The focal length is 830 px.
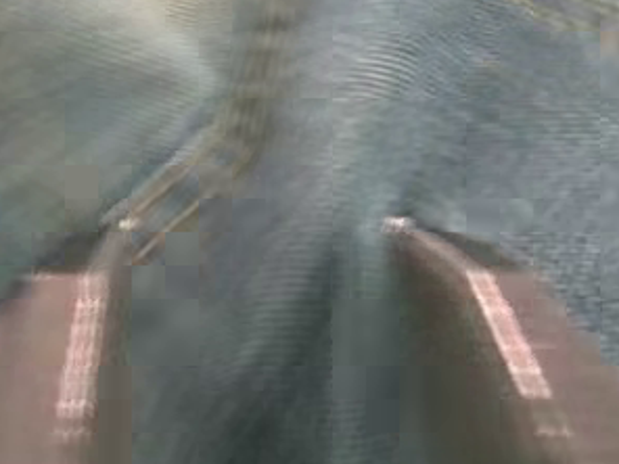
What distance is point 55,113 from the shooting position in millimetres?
103

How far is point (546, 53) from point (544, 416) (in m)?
0.069

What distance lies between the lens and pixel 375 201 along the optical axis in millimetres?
108

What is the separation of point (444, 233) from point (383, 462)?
0.027 m

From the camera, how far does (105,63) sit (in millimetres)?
107

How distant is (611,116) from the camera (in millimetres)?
126

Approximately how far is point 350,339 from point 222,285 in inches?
0.67

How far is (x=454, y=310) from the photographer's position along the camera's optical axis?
0.083m

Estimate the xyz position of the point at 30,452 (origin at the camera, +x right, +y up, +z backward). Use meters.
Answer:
(-0.021, -0.017, -0.062)

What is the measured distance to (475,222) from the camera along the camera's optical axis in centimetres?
11.3

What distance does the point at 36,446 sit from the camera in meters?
0.063

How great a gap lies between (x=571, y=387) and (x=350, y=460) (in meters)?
0.035

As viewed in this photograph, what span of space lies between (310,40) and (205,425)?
0.054 metres

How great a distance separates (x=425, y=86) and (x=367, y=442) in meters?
0.048

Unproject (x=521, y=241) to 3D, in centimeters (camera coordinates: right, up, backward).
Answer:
(2.8, -0.1, -11.4)

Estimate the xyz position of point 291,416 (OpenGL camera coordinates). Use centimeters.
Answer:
(-0.2, -2.2, -10.2)

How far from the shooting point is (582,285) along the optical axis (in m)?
0.116

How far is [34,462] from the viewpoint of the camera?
0.061 metres
